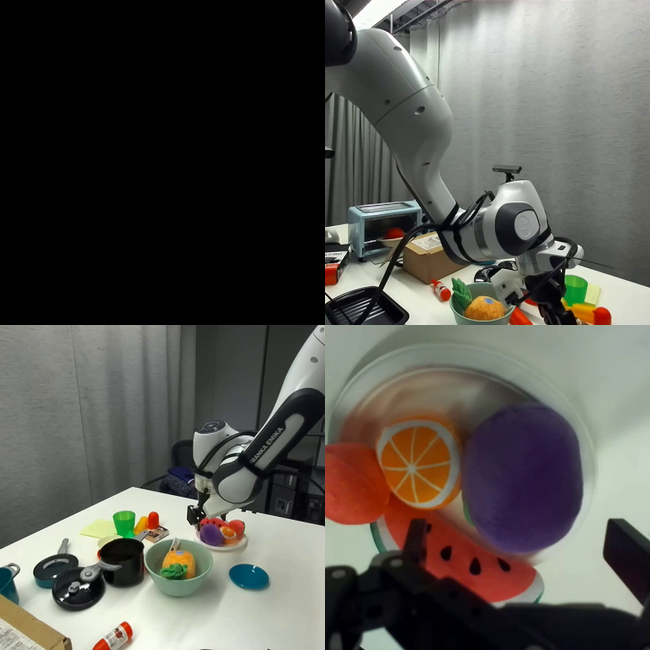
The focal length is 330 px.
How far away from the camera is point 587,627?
9.1 centimetres

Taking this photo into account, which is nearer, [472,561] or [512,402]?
[512,402]

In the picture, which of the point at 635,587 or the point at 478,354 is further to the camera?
the point at 478,354

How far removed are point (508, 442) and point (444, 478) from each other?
0.046 meters

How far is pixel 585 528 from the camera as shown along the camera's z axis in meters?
0.242

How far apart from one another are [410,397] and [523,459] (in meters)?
0.086

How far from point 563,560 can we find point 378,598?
0.182 meters

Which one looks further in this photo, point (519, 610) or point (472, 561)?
point (472, 561)

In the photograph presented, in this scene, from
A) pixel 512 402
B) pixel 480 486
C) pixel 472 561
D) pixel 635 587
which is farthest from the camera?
pixel 472 561

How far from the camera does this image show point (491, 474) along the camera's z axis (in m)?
0.166

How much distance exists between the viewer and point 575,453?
0.168 meters

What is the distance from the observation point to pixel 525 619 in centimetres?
9.0

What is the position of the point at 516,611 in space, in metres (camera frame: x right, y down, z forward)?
(0.008, 0.035, 0.093)

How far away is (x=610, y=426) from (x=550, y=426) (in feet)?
0.169

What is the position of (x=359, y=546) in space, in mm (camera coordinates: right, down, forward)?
(-119, 55, 295)

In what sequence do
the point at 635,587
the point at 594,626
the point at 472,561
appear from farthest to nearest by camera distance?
the point at 472,561
the point at 635,587
the point at 594,626

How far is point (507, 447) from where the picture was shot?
163 mm

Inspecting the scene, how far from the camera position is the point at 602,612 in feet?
0.322

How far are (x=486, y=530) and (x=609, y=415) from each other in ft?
0.313

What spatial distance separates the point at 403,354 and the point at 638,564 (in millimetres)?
157

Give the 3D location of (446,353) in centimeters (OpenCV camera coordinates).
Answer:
(-2.3, -7.5, 18.4)

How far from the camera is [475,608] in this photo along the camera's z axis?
0.283 ft

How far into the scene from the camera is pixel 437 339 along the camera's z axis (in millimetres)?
182
